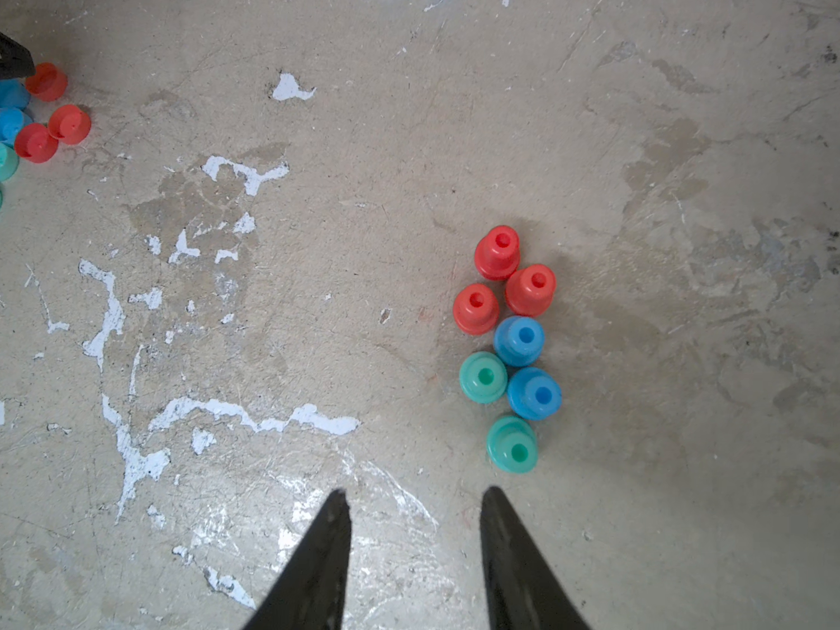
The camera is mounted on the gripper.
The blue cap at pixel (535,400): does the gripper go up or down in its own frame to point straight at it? down
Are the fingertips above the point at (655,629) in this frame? Yes
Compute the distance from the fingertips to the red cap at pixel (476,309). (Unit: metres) 0.109
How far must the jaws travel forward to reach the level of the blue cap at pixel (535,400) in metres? 0.078
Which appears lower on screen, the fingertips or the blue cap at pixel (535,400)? The fingertips
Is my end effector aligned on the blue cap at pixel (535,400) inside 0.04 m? No
